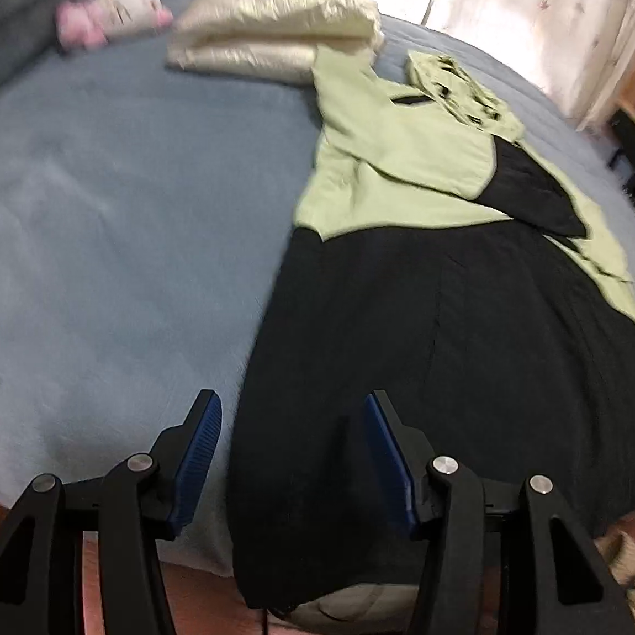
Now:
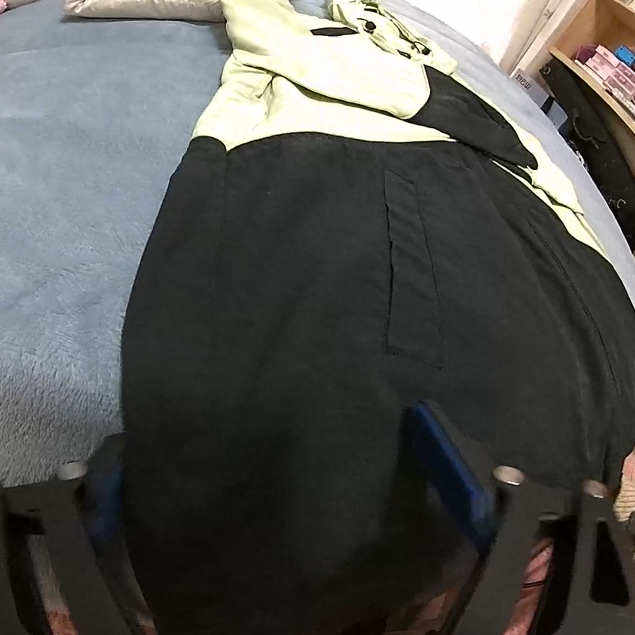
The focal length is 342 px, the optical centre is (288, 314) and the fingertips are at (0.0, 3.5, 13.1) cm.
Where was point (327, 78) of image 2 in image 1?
[403, 160]
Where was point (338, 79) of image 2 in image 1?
[413, 160]
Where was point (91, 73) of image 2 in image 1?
[201, 138]
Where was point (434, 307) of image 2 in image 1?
[462, 374]
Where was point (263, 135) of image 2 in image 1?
[349, 227]
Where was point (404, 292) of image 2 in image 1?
[440, 361]
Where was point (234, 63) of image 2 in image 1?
[325, 145]
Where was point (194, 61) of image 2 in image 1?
[290, 134]
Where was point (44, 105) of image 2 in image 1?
[163, 167]
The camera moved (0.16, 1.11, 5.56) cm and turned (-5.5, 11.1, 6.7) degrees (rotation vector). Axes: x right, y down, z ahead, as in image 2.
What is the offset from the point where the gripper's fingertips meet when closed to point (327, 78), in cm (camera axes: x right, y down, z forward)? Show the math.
In image 1: (403, 160)
Lens distortion: too large to triangulate
Depth by eye ~ 22.8 cm
Right of the camera ~ 3.2 cm
Down from the camera ~ -19.2 cm
From the fingertips = (right, down, depth) - fingertips = (3.2, -19.2, 22.8) - (0.0, 3.5, 13.1) = (3.2, -22.7, 9.7) cm
Would the fingertips close on that exact spot? no
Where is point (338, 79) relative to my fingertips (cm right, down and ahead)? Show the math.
In image 1: (413, 160)
Lens distortion: too large to triangulate
Depth by eye ~ 23.7 cm
Right of the camera ~ 4.3 cm
Down from the camera ~ -19.9 cm
From the fingertips = (right, down, depth) - fingertips = (4.3, -19.9, 23.7) - (0.0, 3.5, 13.1) = (4.3, -23.4, 10.6) cm
Would the fingertips close on that exact spot? no
